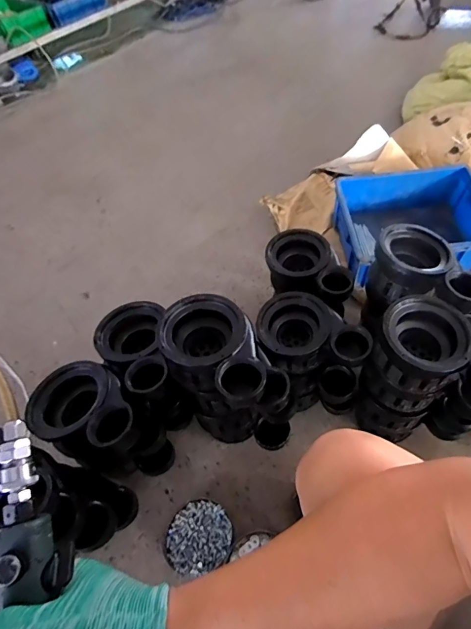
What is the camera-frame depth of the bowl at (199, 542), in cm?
74.8
